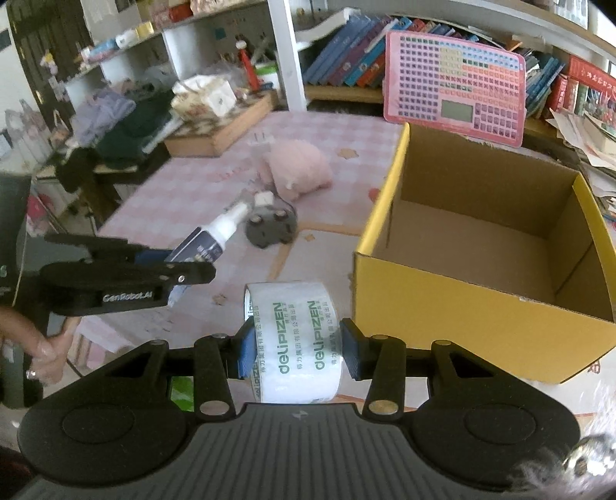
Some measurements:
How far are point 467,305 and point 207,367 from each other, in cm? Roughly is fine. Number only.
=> 16
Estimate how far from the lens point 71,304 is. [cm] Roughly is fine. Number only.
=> 12
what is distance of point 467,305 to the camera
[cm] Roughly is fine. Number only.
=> 16
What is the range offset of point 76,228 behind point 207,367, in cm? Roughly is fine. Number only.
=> 169
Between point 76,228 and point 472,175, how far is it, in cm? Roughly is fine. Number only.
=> 245
